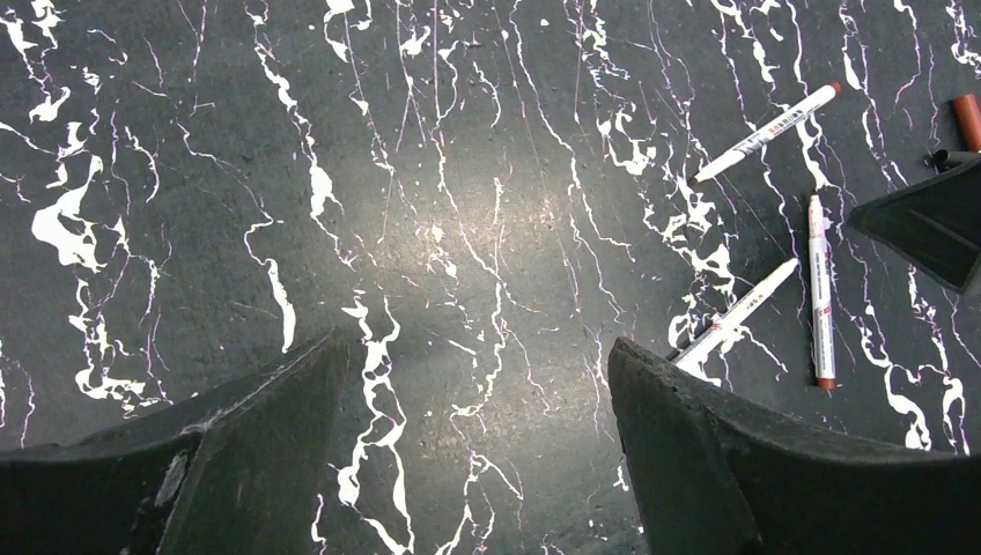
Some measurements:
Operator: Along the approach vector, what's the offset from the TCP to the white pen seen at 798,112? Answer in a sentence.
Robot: The forward distance from the fingertips along the tool axis to the white pen seen at 798,112 is 21.5 centimeters.
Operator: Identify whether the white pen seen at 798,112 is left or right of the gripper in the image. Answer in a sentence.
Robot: The white pen seen at 798,112 is positioned to the gripper's right.
